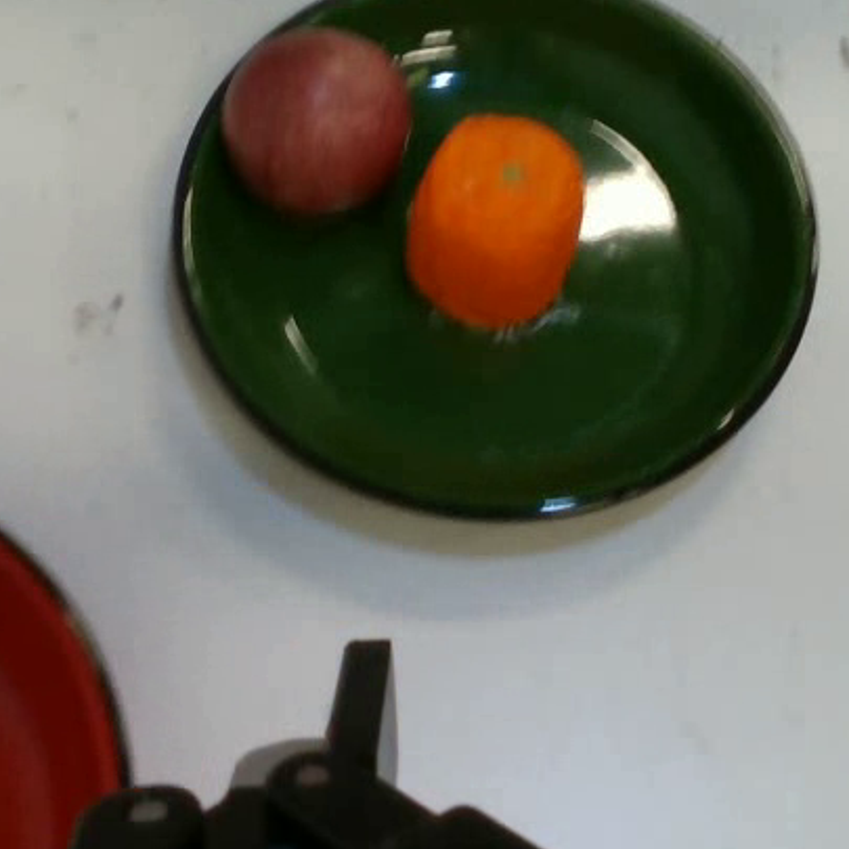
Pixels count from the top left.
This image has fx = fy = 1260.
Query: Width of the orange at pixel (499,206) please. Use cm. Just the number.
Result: 5.7
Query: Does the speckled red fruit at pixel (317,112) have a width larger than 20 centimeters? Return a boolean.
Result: false
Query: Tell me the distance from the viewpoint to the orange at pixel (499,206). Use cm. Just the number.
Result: 42.6
